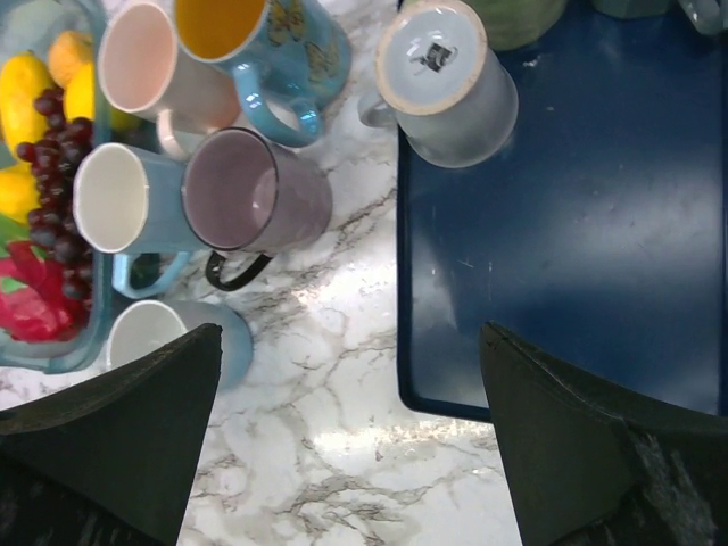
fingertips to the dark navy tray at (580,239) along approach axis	13.5 cm
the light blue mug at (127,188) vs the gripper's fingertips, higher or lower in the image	higher
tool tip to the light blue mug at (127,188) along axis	20.7 cm
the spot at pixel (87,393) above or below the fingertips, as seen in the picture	below
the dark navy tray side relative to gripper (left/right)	right
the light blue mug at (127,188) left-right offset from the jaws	18.7 cm to the left
